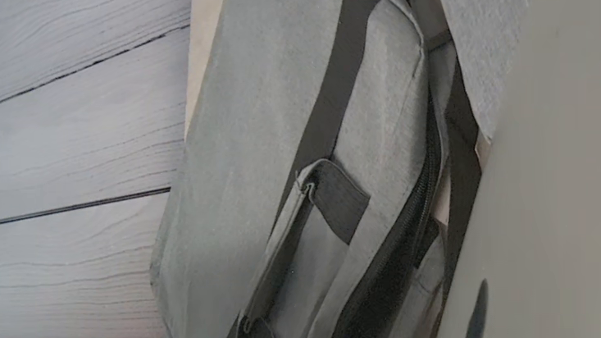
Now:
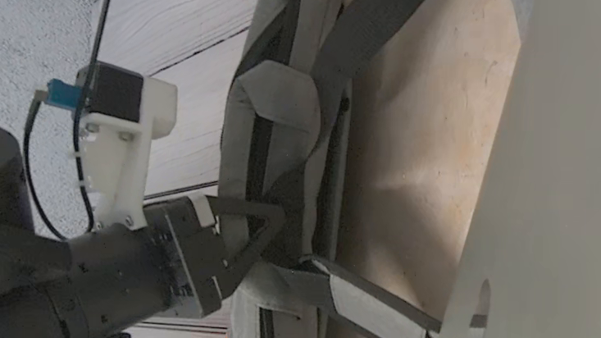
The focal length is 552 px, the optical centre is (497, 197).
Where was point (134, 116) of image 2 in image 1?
moved
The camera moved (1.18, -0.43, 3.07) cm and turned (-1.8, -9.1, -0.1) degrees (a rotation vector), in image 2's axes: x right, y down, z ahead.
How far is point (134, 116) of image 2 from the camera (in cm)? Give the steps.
Match in image 1: it moved, so can't triangulate
Depth ≈ 33.1 cm
